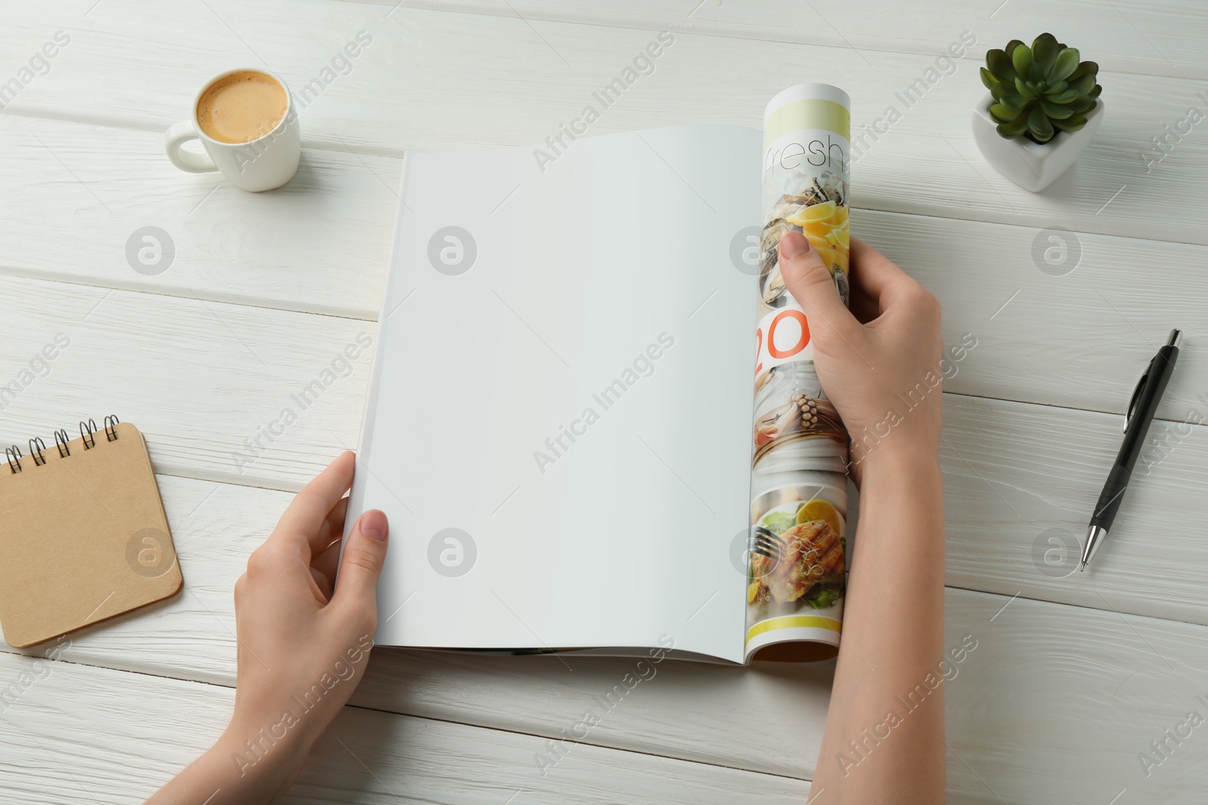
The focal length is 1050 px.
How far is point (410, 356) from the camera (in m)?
0.57
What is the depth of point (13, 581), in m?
0.54
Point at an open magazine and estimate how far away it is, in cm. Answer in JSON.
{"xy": [614, 394], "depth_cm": 55.2}
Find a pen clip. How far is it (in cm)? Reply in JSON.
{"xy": [1138, 392], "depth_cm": 56.5}
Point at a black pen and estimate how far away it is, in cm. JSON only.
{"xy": [1131, 440], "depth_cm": 54.8}
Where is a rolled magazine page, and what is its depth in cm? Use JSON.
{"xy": [794, 388], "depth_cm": 52.9}
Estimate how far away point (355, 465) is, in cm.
55.0
